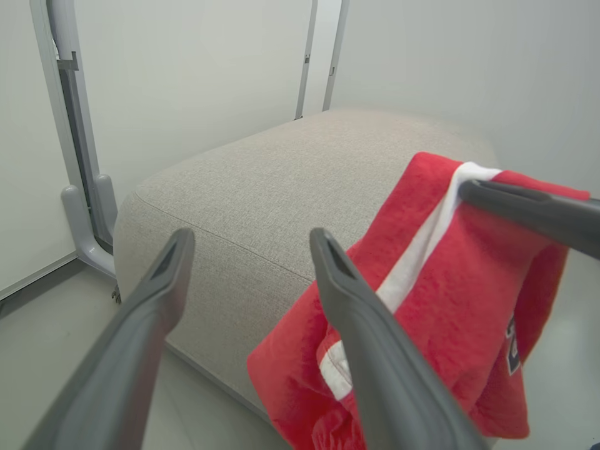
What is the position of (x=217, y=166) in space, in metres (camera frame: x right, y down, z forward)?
(-0.131, -0.094, 0.476)

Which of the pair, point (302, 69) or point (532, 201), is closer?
point (532, 201)

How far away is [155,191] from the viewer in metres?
0.42

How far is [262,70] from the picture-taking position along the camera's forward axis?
3.477 feet

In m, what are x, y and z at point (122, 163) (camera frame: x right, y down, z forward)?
(-0.429, -0.149, 0.687)

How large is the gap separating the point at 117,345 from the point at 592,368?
924 mm

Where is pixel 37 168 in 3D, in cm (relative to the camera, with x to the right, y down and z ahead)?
(-49.9, -10.8, 51.5)

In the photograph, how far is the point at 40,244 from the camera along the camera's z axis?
1.861 ft

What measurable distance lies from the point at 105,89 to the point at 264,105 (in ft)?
2.18

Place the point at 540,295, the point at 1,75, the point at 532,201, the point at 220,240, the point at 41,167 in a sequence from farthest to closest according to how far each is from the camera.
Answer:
the point at 41,167, the point at 1,75, the point at 220,240, the point at 540,295, the point at 532,201

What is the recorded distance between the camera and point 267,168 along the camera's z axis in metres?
0.48

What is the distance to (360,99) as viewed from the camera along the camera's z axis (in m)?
1.27

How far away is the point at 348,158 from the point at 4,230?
0.65 metres

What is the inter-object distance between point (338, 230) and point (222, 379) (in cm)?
27.4

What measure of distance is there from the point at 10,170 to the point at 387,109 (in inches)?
43.64

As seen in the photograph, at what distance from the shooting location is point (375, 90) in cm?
122.4

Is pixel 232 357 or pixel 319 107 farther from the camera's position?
pixel 319 107

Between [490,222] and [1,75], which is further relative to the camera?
[1,75]

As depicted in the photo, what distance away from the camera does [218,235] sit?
360 millimetres

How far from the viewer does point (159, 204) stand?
1.325 feet

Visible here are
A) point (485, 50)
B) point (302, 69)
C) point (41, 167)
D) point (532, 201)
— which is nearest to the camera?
point (532, 201)

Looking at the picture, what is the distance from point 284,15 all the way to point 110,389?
1.26 m

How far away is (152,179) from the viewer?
0.45 meters
